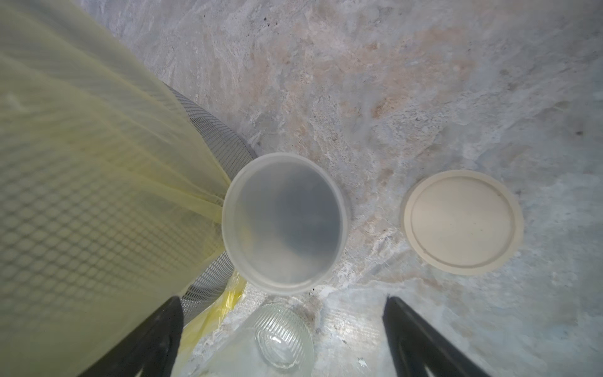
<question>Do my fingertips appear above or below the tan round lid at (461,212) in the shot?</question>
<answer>Below.</answer>
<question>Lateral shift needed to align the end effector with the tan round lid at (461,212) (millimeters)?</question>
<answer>Right 144 millimeters.</answer>
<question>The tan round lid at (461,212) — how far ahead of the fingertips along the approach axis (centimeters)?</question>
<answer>9 centimeters.</answer>
